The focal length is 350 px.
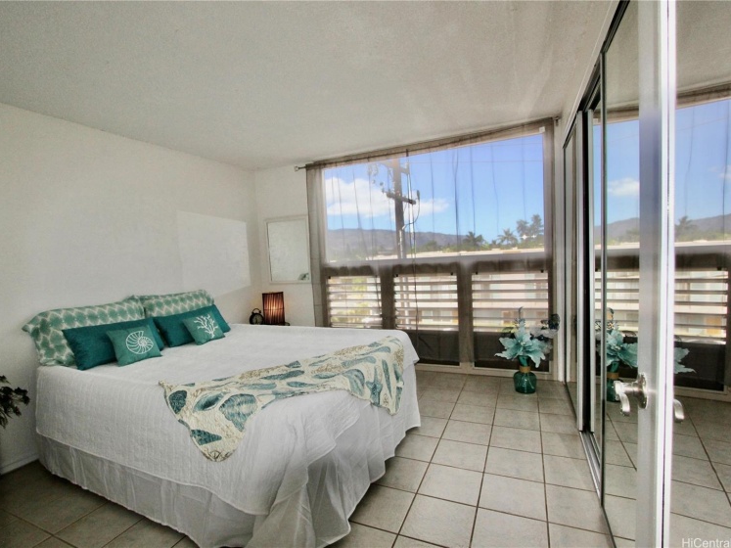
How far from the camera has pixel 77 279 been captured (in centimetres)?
283

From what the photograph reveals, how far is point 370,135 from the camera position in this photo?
3684 mm

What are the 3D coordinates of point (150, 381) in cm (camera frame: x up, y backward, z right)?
(-65, -212, -131)

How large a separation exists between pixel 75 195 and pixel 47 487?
7.07 feet

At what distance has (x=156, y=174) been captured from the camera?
352cm

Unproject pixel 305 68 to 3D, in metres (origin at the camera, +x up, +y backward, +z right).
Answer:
(1.35, -2.31, -0.39)

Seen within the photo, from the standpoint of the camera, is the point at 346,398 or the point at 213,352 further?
the point at 213,352

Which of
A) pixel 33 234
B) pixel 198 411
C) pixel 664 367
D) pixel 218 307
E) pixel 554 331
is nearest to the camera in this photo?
pixel 664 367

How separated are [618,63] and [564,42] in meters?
0.99

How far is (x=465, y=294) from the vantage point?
384cm

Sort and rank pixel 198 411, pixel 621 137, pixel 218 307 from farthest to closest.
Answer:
pixel 218 307 → pixel 198 411 → pixel 621 137

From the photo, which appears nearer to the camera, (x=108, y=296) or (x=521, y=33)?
(x=521, y=33)

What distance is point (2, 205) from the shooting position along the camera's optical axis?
2.42 meters

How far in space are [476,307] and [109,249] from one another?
141 inches

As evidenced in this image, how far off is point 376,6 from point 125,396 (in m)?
2.45

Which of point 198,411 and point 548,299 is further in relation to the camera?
point 548,299

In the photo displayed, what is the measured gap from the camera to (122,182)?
3214 millimetres

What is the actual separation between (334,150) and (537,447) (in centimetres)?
344

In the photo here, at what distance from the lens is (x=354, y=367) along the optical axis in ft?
6.88

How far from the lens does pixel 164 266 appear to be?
3556 mm

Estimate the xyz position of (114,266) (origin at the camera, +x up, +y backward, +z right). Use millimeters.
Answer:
(65, -3095, -2253)

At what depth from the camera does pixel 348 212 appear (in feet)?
14.2

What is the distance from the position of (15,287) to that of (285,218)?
2.80 m
